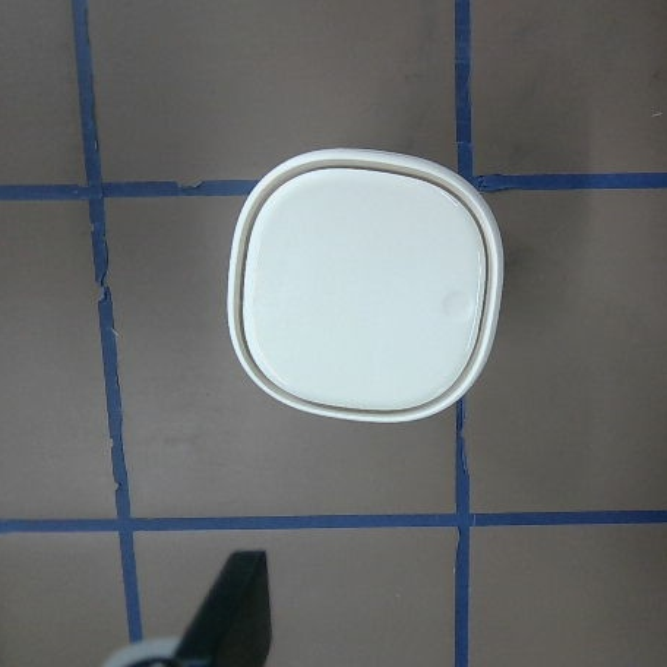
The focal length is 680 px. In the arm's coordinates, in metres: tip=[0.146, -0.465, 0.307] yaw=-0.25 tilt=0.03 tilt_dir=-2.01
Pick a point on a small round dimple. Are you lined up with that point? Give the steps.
Small round dimple: at (457, 304)
Going straight down, the gripper lands at: (447, 395)
Gap right in the picture ≈ 0.005 m
Gap up in the picture ≈ 0.045 m
Picture right, in the arm's axes = (cos(yaw), sin(yaw)) = (cos(-0.25), sin(-0.25)) = (0.969, -0.247)
Picture up, in the arm's axes = (-sin(yaw), cos(yaw)) = (0.247, 0.969)
Move = gap right × picture right + gap up × picture up = 0.005 × (0.969, -0.247) + 0.045 × (0.247, 0.969) = (0.016, 0.042) m
New position = tip + move = (0.146, -0.465) + (0.016, 0.042) = (0.162, -0.423) m
Length of the move = √(0.016² + 0.042²) = 0.045 m
Lined up (within 0.02 m)? 0.045 ≥ 0.02, so no
